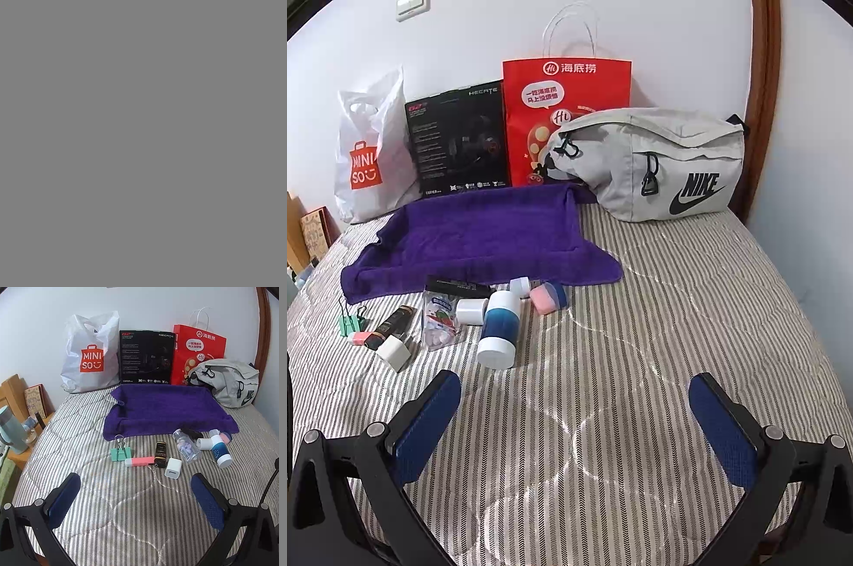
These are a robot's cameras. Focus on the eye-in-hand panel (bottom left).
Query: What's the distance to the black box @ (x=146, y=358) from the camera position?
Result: 0.448 metres
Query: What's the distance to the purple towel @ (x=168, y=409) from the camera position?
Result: 0.392 metres
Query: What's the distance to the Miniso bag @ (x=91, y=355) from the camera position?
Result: 0.375 metres
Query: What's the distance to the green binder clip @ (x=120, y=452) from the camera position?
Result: 0.269 metres
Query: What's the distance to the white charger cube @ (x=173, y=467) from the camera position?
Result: 0.228 metres
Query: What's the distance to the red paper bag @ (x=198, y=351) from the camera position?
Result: 0.392 metres
